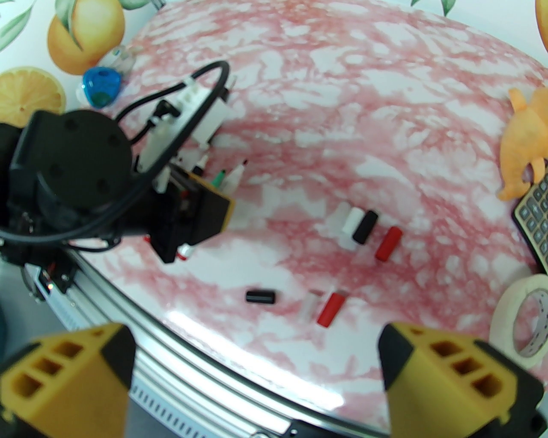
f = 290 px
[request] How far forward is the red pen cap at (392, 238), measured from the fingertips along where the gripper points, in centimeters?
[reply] Looks like 17.4 centimeters.
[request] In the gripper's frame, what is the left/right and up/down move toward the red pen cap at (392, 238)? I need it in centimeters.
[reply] Go 14.2 centimeters to the right and 7.3 centimeters down.
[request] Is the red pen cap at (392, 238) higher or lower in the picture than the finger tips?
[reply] The red pen cap at (392, 238) is higher in the picture.
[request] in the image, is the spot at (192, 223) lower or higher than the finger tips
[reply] The spot at (192, 223) is higher in the image.
